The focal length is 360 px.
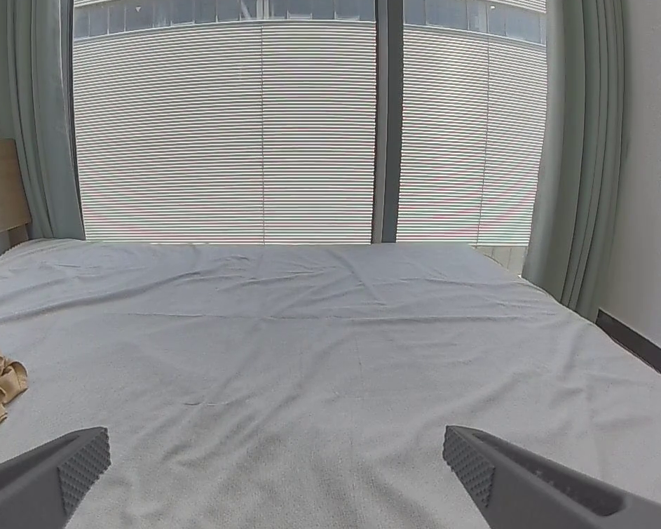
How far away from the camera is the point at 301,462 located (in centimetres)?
43.3

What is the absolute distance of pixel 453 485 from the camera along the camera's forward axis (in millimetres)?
399

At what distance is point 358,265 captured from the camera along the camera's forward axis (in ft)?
3.96

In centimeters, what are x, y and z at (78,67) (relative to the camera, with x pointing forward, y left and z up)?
(126.3, 112.3, 90.2)

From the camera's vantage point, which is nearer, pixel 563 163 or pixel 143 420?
pixel 143 420

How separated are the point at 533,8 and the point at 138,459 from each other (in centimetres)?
206.1

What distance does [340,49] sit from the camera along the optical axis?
4.642 ft

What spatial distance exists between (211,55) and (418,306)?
1.30 m

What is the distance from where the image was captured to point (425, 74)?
1394mm

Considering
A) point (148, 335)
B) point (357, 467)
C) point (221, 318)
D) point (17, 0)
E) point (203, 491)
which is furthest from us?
point (17, 0)

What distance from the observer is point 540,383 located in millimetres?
599

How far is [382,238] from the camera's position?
1.54m

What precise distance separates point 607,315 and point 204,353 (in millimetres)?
1784

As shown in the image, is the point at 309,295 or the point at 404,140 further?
the point at 404,140

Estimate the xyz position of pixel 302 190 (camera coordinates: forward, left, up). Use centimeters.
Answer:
(156.7, 11.9, 32.3)

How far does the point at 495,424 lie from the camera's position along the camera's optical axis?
1.647 feet

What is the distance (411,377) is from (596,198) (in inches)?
54.53

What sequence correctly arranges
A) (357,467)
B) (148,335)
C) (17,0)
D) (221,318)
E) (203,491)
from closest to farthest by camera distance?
(203,491) < (357,467) < (148,335) < (221,318) < (17,0)

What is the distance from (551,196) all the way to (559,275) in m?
0.36

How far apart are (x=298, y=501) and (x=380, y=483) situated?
100 mm

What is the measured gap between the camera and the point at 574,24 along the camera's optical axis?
1229mm

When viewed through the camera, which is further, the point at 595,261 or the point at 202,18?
the point at 595,261

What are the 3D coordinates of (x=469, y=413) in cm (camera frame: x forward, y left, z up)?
(52.9, -21.7, -22.7)
